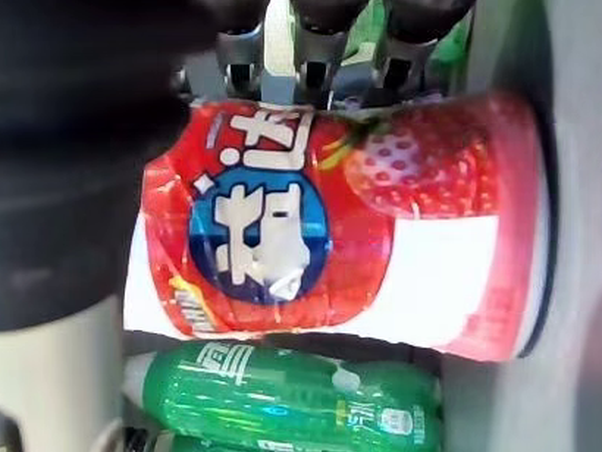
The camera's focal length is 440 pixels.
how much further back is the spot at pixel (510, 432) compared to the spot at pixel (317, 228)
Give it in cm. Digits only.
Answer:
2.8
Please report the distance between the lens and the spot at pixel (116, 376). Give it in cm. Digits only.
Answer:
7.3
At what distance from the camera does the spot at pixel (430, 188) appear? Give it in cm. Digits only.
Answer:
9.4
How far does the camera sit from the spot at pixel (519, 344)? Give it in cm. Digits only.
Answer:
10.1
What's the depth of the spot at pixel (561, 405) in this frame? Give it in cm. Digits only.
Answer:
9.0
Range to the spot at pixel (422, 275)? Give it in cm. Digits only.
Answer:
9.7
